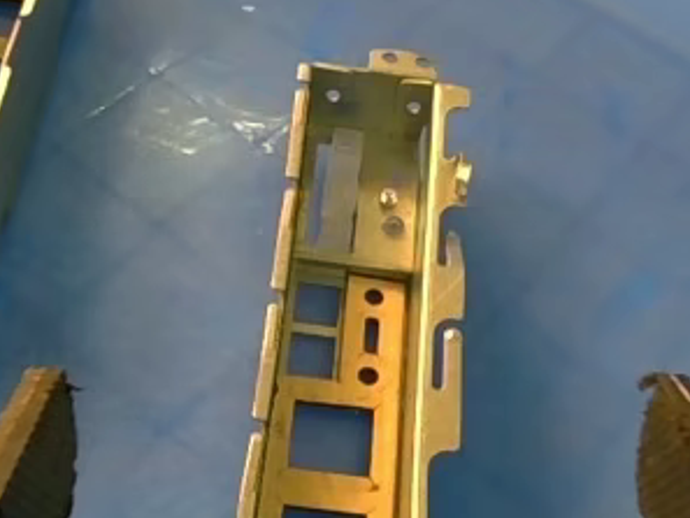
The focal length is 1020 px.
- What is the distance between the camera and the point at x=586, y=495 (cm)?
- Approximately 19.2 cm.
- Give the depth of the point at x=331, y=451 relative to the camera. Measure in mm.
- Around 186 mm.
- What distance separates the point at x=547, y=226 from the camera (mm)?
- Estimated at 225 mm.
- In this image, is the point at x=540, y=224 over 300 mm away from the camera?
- no
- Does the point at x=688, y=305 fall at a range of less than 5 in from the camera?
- no
